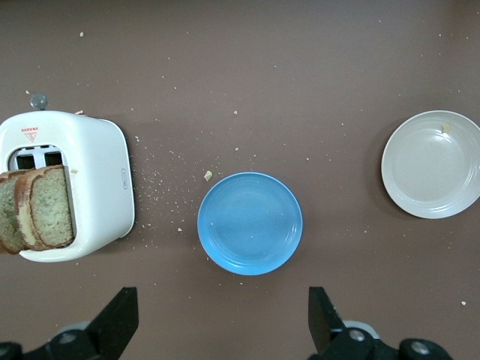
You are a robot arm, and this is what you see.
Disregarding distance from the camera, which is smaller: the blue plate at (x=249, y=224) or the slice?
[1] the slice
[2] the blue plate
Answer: 1
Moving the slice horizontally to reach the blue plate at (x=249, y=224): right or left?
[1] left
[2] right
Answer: 2
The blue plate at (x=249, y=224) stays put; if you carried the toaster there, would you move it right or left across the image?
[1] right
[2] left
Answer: 1
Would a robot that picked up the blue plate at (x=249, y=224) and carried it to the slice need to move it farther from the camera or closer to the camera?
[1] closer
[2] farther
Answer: 1
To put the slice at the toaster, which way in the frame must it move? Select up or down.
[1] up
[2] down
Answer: 1
